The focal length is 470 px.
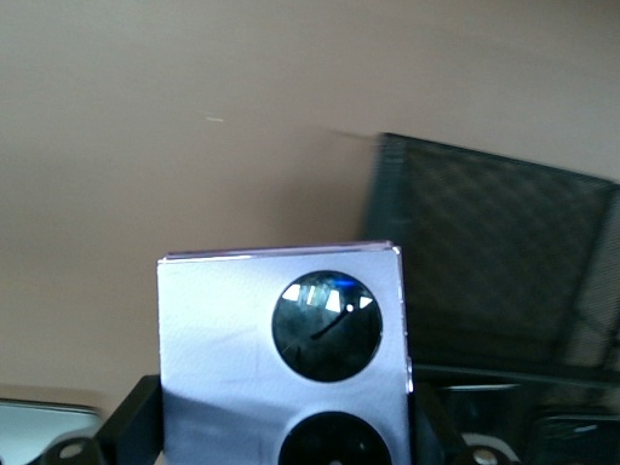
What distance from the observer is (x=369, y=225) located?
0.430 metres

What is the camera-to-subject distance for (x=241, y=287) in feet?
0.472

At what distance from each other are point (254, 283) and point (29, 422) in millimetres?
430

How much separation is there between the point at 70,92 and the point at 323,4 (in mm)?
221

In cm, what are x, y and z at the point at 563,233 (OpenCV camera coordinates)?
(25.0, 0.1, 45.3)

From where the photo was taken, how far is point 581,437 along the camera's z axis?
34.5 cm

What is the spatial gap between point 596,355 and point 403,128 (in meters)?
0.293

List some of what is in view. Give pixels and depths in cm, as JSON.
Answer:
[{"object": "lilac-white phone", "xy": [282, 379], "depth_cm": 14.2}]

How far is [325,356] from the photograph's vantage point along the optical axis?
0.141 metres

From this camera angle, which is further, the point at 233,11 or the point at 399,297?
the point at 233,11

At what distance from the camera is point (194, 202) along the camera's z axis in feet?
1.373

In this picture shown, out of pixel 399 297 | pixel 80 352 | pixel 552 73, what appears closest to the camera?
pixel 399 297

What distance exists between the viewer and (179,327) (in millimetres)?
145

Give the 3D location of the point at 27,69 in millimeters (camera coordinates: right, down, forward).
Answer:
(-228, -131, 378)

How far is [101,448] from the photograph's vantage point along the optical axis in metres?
0.116

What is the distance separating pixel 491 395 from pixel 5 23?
464 mm

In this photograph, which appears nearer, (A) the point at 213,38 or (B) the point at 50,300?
(A) the point at 213,38

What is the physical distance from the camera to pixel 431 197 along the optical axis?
43.2 centimetres
